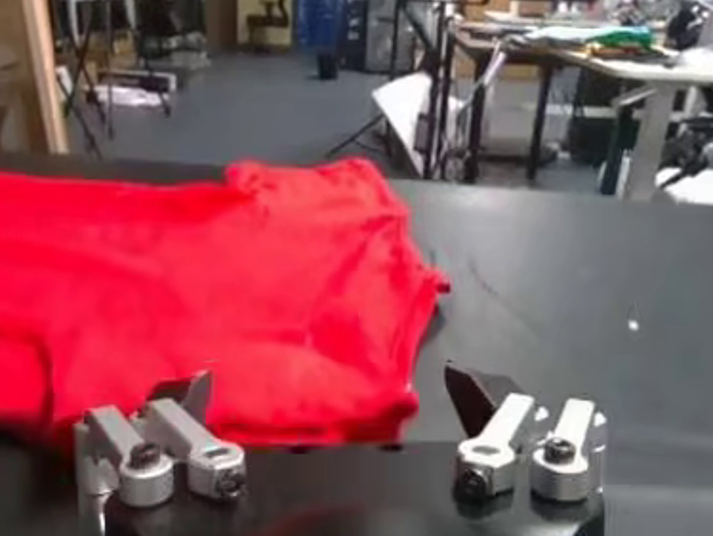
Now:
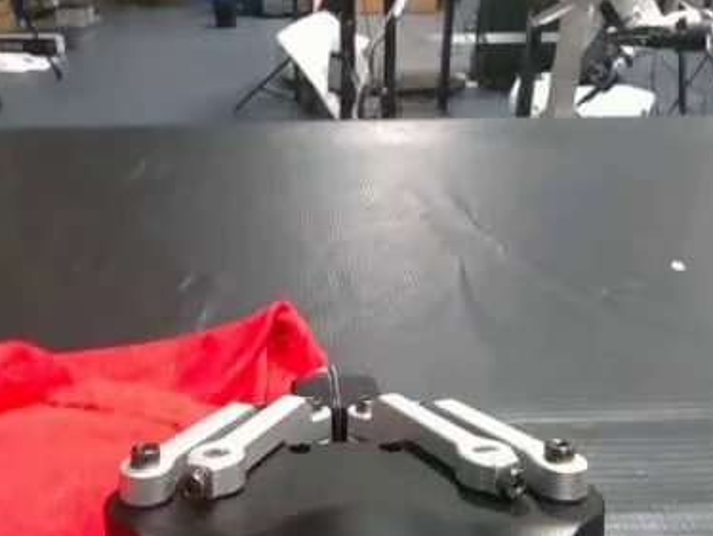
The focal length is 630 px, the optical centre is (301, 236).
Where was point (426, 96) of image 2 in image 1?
[514, 163]
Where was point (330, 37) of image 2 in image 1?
[420, 99]
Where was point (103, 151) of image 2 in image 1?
[192, 185]
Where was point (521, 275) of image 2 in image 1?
[503, 317]
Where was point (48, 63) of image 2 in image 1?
[159, 99]
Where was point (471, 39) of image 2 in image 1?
[568, 110]
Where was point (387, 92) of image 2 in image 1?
[471, 156]
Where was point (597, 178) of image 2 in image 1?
[601, 249]
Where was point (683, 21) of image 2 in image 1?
out of view
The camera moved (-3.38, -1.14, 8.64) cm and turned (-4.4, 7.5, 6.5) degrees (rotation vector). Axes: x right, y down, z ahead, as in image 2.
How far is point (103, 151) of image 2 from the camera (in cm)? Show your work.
Same point in image 1: (192, 185)
Lens distortion: small
Corrected for the turn = (192, 185) rotated by (4.4, -7.5, -6.5) degrees = (95, 152)
Parallax in x = 95 − 103 = -8 px, too small to triangulate
Estimated depth ≈ 47.7 cm
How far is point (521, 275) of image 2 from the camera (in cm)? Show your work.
Same point in image 1: (503, 317)
Lens distortion: small
Corrected for the turn = (503, 317) rotated by (4.4, -7.5, -6.5) degrees = (419, 249)
Parallax in x = 419 − 521 = -102 px
Pixels from centre = 419 − 301 = 118 px
Depth = (focal length × move right − pixels from centre × move ahead) ÷ parallax = (630 × (-3.38) − 118 × 8.64) ÷ (-102) = (-2129.4 − 1019.52) ÷ (-102) = -3148.92 ÷ (-102) = 30.9 cm
